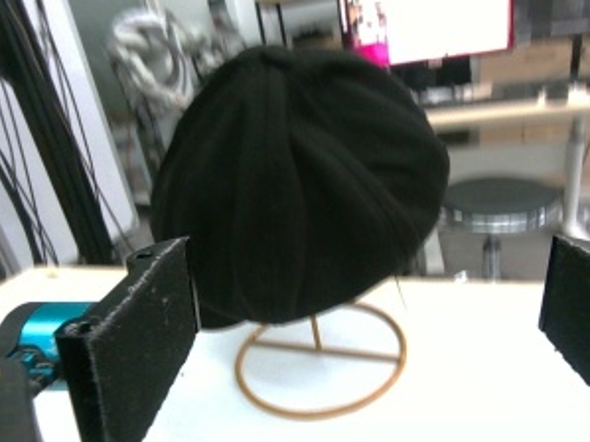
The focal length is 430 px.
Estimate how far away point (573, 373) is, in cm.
33.0
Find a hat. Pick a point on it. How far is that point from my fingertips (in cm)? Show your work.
Where the fingertips would meet: pixel (357, 261), depth ~ 11.2 cm
Hat: pixel (298, 190), depth ~ 24.3 cm
Ahead = object depth - fingertip depth = 24.3 - 11.2 = 13.1 cm
Right of the fingertips ~ -2.3 cm
Down from the fingertips ~ -3.2 cm
Total distance = sqrt(ahead**2 + right**2 + down**2) = sqrt(13.1**2 + (-2.3)**2 + (-3.2)**2) = 13.7 cm
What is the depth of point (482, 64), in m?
2.17
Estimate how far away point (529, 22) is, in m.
1.49
